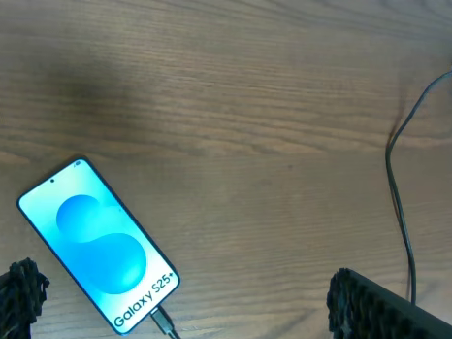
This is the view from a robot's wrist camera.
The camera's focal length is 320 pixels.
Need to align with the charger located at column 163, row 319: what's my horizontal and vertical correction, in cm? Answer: left by 2.1 centimeters; down by 17.8 centimeters
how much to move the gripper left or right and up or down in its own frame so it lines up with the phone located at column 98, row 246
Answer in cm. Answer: left by 8.0 centimeters; down by 11.4 centimeters
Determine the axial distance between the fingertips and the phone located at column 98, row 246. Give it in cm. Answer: about 16.0 centimeters
